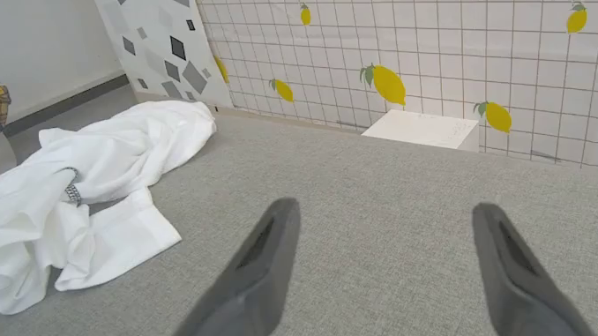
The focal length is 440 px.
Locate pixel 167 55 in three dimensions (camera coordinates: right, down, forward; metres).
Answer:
(-0.415, -0.364, 1.485)

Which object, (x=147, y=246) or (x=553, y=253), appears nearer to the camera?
(x=553, y=253)

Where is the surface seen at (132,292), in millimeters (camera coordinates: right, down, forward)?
(-112, 85, 318)

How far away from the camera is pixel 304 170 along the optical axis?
413 mm

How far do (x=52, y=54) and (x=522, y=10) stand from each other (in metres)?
1.842

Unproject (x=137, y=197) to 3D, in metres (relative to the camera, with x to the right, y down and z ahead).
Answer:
(-0.141, 0.027, 0.412)

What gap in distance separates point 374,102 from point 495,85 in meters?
0.304

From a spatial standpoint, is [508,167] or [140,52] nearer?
[508,167]

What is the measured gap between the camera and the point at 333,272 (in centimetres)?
28.2

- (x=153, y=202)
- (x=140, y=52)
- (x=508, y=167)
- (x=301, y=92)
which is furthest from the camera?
(x=140, y=52)

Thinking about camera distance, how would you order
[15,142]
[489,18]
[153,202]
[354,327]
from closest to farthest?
[354,327] → [153,202] → [489,18] → [15,142]

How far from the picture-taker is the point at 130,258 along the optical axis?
1.127 ft

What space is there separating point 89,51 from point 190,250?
1.949 metres

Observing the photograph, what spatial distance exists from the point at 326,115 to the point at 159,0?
62.7cm

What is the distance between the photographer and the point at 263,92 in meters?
1.284

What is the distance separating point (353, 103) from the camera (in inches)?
42.86

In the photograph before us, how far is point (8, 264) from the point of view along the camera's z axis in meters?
0.315

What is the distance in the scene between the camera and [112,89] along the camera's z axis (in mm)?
2114

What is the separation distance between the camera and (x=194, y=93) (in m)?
1.500

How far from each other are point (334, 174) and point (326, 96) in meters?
0.764

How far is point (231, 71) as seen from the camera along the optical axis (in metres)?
1.329

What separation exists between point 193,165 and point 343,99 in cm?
69.4

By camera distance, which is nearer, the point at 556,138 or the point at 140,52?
the point at 556,138
